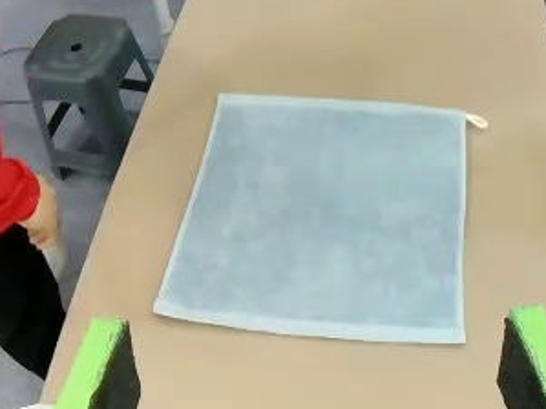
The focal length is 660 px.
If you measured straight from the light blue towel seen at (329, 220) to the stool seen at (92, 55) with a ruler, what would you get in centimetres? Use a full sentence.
The distance of the light blue towel seen at (329, 220) from the stool seen at (92, 55) is about 113 cm.
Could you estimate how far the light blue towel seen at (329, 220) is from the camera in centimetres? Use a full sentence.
The light blue towel seen at (329, 220) is at a depth of 78 cm.
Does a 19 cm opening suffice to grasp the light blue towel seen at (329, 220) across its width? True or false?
false
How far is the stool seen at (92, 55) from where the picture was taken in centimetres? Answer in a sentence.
The distance between the camera and the stool seen at (92, 55) comes out to 167 cm.
